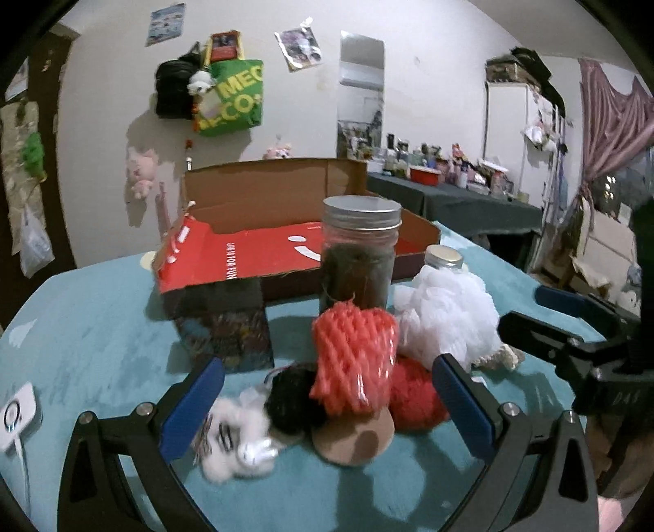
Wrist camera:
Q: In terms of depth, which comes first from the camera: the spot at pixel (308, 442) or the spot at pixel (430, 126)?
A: the spot at pixel (308, 442)
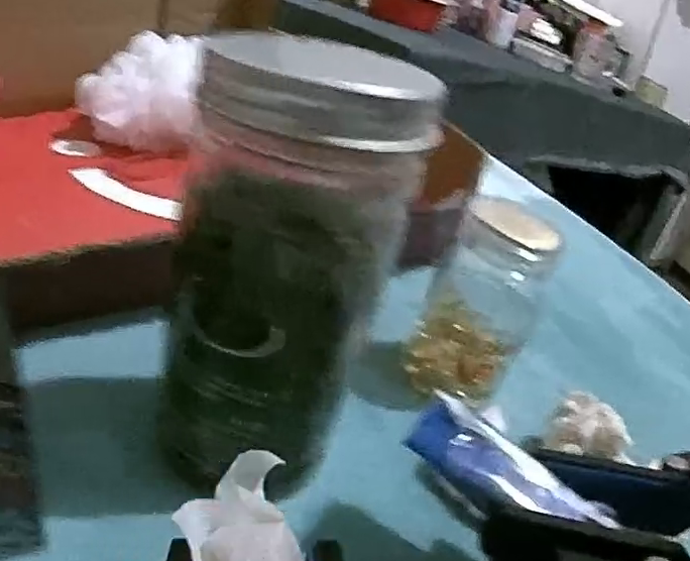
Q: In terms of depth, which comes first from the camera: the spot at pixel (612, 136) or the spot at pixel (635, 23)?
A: the spot at pixel (612, 136)
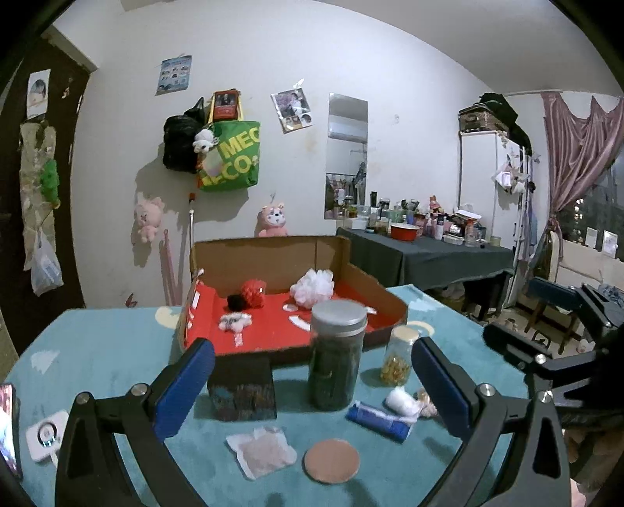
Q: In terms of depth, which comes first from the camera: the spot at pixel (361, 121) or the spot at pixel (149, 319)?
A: the spot at pixel (149, 319)
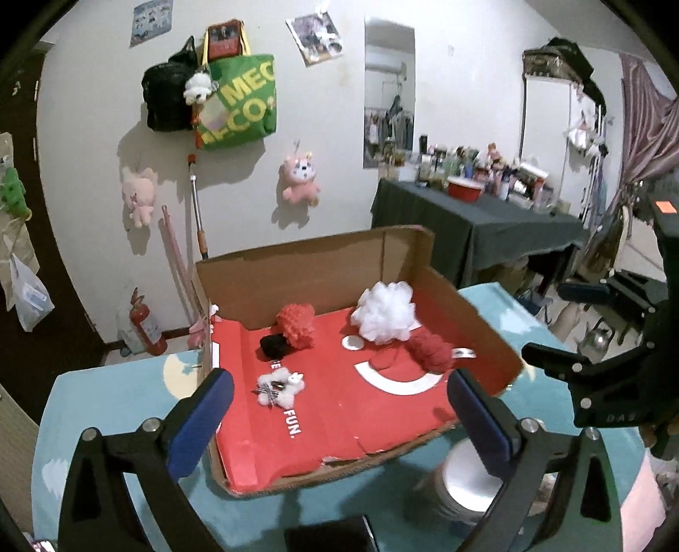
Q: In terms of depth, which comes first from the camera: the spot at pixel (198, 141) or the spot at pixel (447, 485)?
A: the spot at pixel (447, 485)
